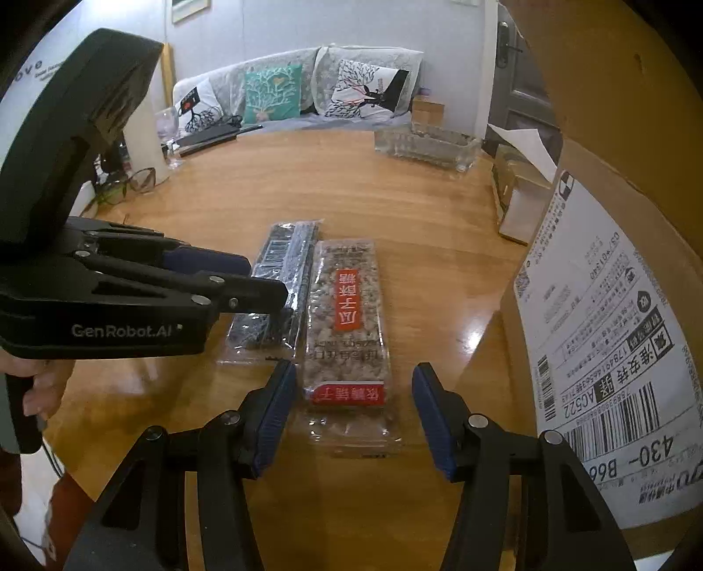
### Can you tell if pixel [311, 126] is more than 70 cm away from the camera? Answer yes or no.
Yes.

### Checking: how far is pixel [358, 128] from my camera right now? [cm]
102.5

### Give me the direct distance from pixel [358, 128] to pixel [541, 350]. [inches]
47.7

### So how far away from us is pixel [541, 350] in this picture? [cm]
9.6

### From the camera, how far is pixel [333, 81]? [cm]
116.9

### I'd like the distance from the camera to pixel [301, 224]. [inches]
8.6

